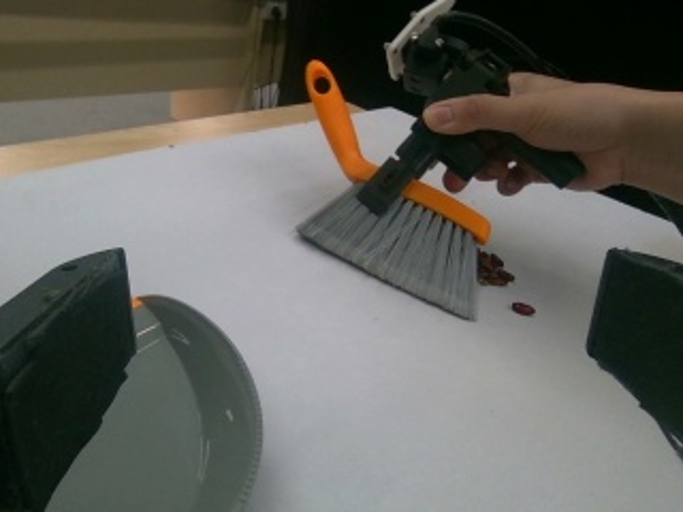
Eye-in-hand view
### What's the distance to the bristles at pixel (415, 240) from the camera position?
345 mm

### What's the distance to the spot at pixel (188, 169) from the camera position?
419 mm

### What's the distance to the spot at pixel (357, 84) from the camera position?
1297 mm

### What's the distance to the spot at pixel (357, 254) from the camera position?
340 mm

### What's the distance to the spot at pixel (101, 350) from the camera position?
74 mm

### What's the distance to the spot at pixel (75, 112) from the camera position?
1452 mm

